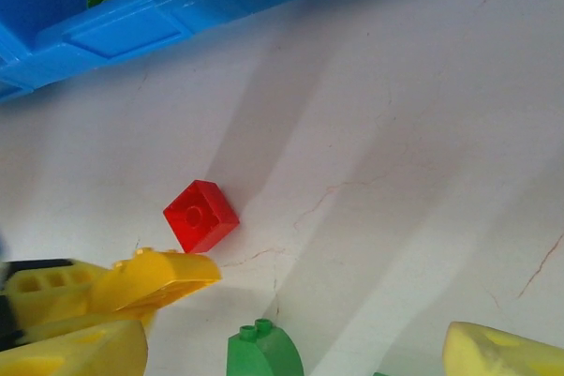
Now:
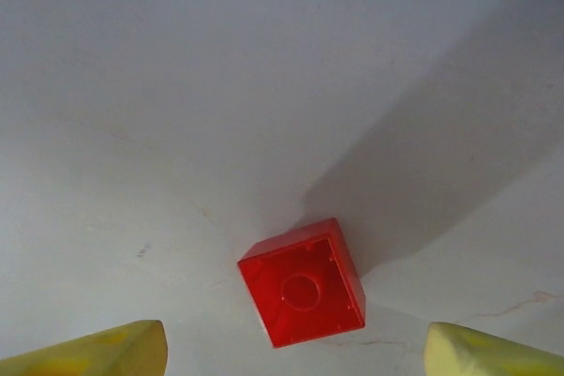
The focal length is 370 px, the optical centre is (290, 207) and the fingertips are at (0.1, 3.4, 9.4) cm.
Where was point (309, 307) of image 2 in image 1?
[197, 225]
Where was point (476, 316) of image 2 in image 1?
[303, 215]
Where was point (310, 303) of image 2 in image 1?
[197, 222]
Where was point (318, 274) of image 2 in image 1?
[200, 205]
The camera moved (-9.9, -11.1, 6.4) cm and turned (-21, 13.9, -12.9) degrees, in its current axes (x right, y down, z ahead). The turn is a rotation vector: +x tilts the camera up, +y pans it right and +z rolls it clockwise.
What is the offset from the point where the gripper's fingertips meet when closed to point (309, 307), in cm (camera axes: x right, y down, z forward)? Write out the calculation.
Same point in image 1: (197, 225)
Lens distortion: small
Corrected for the turn = (197, 225) rotated by (21, -13.9, 12.9) degrees = (98, 43)
Disparity in y = 43 - 307 = -264 px
Pixels from centre = 43 - 207 = -164 px
Depth = (focal length * move down - pixels from centre * move ahead) / disparity = (370 * (-11.1) - (-164) * 6.4) / (-264) = (-4107 - (-1049.6)) / (-264) = -3057.4 / (-264) = 11.6 cm
Right of the camera = (x - centre x) * depth / focal length = (309 - 290) * 11.6 / 370 = 0.6 cm
Down from the camera = (y - centre y) * depth / focal length = (307 - 207) * 11.6 / 370 = 3.1 cm
From the fingertips = (right, down, depth) - fingertips = (0.6, 3.1, 11.6) - (0.1, 3.4, 9.4) = (0.5, -0.3, 2.2) cm
Between the fingers? no
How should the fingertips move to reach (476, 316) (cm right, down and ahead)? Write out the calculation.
Same point in image 1: (303, 215)
Lens distortion: small
Corrected for the turn = (303, 215) rotated by (21, -13.9, 12.9) degrees = (224, 65)
Disparity in x = 224 - 476 = -252 px
Pixels from centre = 224 - 290 = -66 px
Depth = (focal length * move right - pixels from centre * move ahead) / disparity = (370 * (-9.9) - (-66) * 6.4) / (-252) = (-3663 - (-422.4)) / (-252) = -3240.6 / (-252) = 12.9 cm
Right of the camera: about 6.6 cm
Down from the camera: about 3.9 cm
From the fingertips = (right, down, depth) - fingertips = (6.6, 3.9, 12.9) - (0.1, 3.4, 9.4) = (6.5, 0.5, 3.5) cm
Between the fingers? no
